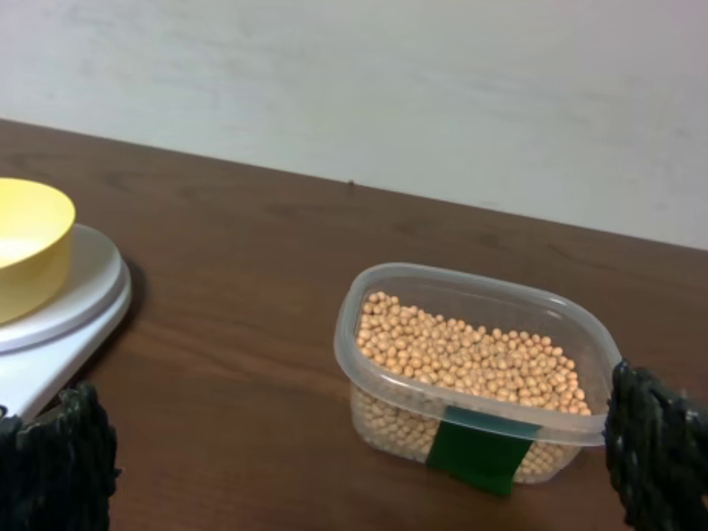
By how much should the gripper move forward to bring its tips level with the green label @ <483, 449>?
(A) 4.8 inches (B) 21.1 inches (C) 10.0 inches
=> A
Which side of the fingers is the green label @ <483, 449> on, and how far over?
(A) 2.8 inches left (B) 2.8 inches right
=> B
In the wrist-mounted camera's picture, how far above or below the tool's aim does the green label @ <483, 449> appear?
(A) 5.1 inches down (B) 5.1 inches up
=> A
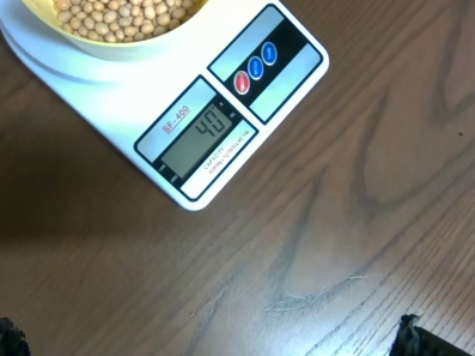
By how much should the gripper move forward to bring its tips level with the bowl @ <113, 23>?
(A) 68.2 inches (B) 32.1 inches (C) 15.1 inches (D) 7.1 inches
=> D
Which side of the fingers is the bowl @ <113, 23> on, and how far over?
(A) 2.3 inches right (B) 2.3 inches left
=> B
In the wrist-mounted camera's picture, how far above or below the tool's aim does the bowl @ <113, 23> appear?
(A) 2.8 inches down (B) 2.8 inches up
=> B
